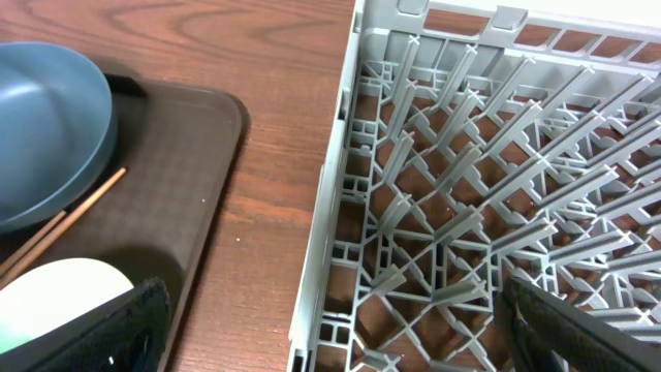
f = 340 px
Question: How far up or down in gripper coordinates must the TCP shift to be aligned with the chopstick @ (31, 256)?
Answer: Move the gripper 0.108m down.

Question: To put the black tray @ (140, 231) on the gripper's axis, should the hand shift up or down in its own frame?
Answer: Move the gripper down.

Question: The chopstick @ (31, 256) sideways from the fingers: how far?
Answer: Best guess: 0.261m to the left.

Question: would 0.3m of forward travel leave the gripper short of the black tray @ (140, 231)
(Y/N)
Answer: N

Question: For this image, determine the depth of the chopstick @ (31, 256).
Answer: 0.292m from the camera.

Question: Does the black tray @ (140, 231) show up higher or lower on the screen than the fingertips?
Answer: In the picture, the black tray @ (140, 231) appears higher than the fingertips.

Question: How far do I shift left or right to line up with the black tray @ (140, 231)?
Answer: I'd say 0.176m to the left.

